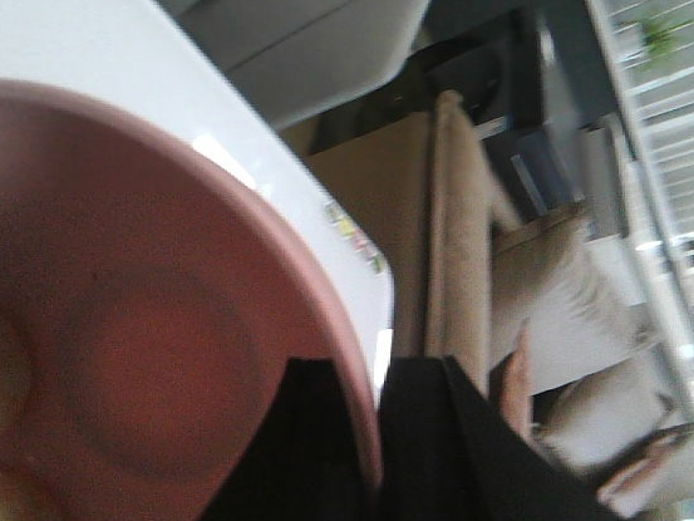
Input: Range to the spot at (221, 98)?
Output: That's 646 mm.
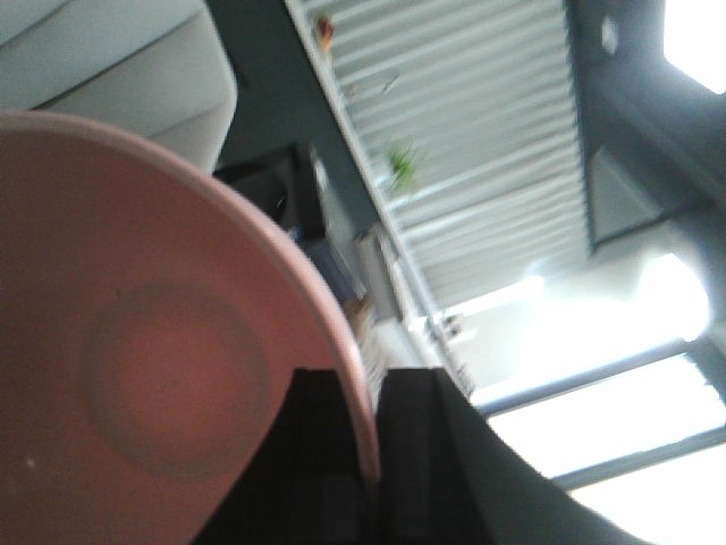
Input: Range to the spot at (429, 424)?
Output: That's 94 mm.
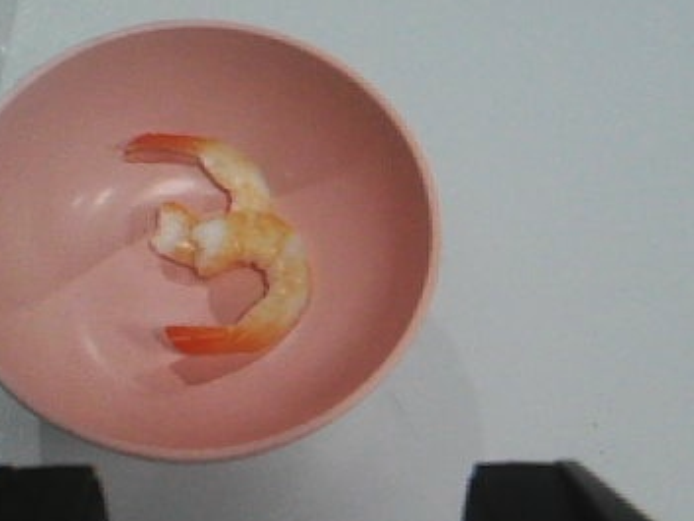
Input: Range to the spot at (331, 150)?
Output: That's 311 mm.
